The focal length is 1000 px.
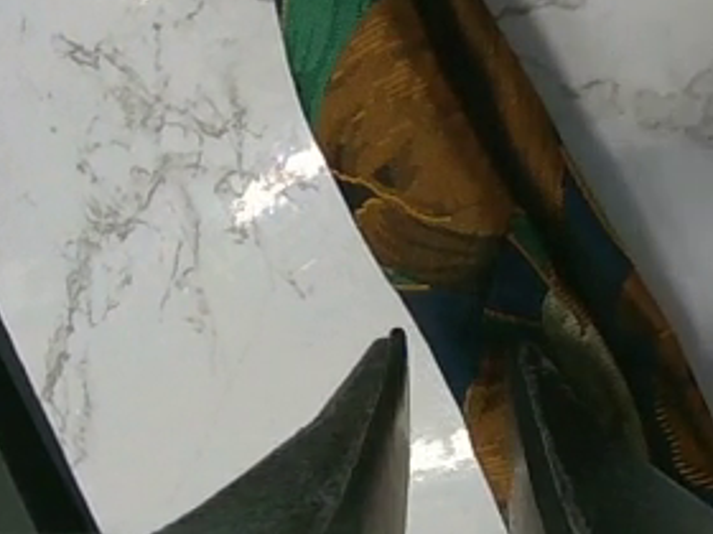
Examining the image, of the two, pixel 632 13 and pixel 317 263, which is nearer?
pixel 632 13

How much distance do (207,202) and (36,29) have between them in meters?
0.066

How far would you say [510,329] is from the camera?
5.62 inches

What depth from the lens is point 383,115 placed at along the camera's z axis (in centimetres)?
14.4

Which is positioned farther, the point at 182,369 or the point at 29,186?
the point at 29,186

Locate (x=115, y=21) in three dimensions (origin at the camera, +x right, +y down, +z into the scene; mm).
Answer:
(-50, -52, 213)

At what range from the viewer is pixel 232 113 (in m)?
0.195

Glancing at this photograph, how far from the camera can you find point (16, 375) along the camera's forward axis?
12.38 inches

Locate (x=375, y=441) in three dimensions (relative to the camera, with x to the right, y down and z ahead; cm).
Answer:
(0.2, 1.8, 10.5)

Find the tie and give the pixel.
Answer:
(398, 97)

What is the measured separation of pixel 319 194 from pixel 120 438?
0.388 feet

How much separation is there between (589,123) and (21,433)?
24.2 cm

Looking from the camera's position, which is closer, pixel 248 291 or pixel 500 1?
pixel 500 1

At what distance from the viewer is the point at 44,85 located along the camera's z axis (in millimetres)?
243

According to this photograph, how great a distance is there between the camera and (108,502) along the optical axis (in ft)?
0.945

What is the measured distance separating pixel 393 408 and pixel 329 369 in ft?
0.279

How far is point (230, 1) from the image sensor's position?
185mm

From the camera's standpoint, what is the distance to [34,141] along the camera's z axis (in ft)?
0.836
